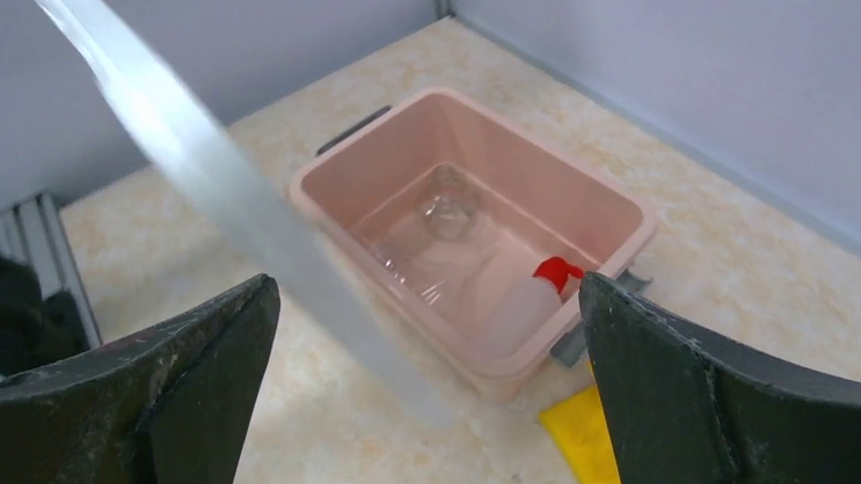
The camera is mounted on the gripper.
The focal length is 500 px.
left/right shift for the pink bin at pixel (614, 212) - 16.0 centimeters right
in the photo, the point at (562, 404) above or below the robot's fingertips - Below
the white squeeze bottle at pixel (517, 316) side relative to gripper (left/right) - Right
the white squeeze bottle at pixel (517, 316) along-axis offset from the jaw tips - 14.9 centimeters
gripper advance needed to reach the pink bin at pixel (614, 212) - 21.4 centimeters
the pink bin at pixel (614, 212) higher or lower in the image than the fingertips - Higher
